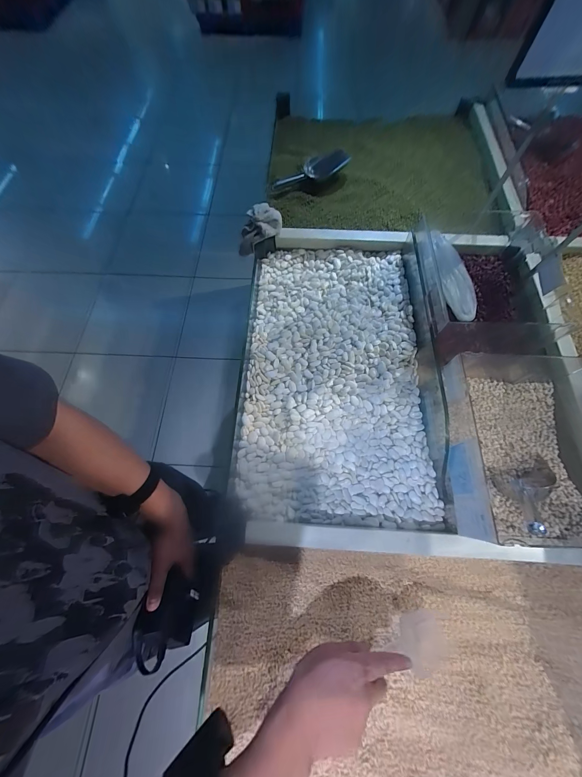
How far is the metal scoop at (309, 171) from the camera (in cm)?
81.7
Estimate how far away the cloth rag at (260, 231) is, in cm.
70.4
